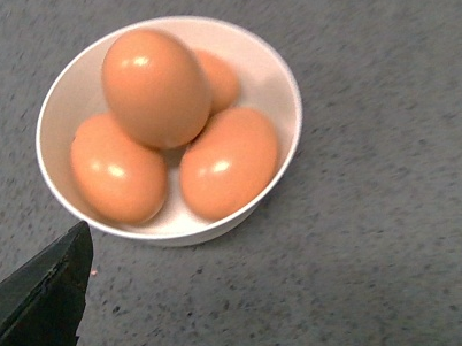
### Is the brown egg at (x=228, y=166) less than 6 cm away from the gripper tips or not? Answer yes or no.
No

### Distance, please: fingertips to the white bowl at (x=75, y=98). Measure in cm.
Approx. 15.5 cm

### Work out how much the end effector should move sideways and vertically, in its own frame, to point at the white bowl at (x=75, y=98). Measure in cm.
Left 8.6 cm and down 2.8 cm

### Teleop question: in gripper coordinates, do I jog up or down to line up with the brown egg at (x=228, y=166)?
Down

